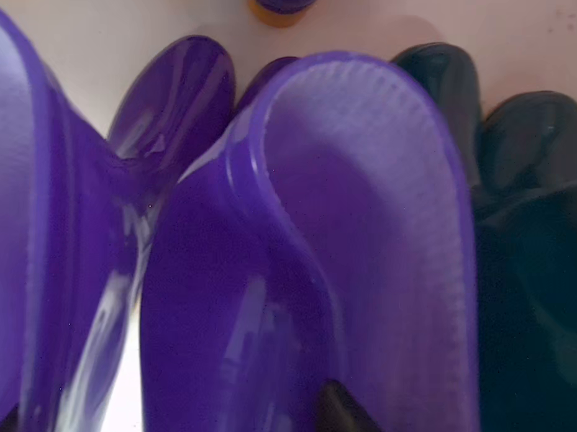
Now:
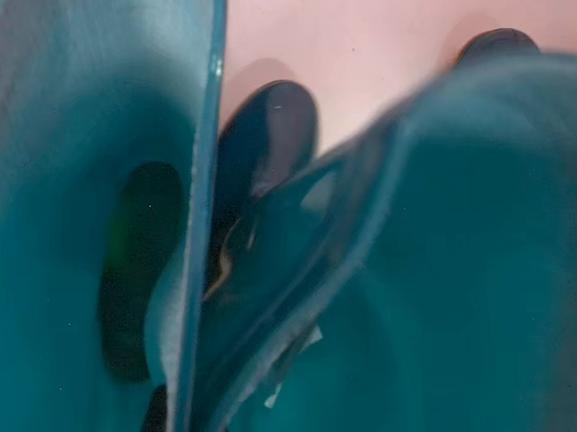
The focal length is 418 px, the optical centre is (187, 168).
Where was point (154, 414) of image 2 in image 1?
on the gripper
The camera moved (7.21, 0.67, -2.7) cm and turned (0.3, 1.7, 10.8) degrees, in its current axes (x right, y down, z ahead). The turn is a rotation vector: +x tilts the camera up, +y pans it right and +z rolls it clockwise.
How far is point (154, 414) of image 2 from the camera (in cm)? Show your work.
Same point in image 1: it moves with the camera, so can't triangulate
Depth by eye: about 8.1 cm
